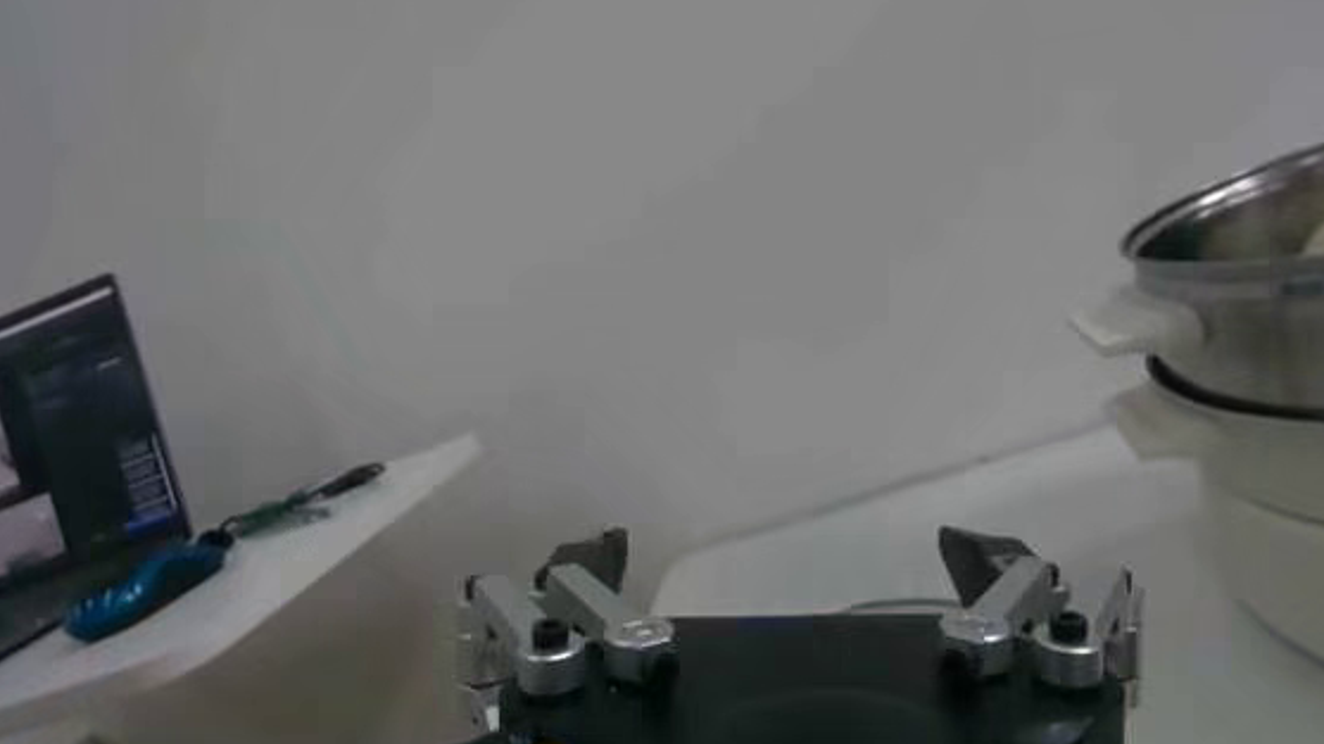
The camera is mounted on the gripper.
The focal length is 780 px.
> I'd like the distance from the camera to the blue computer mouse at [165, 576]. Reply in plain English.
Maybe 49.9 centimetres.
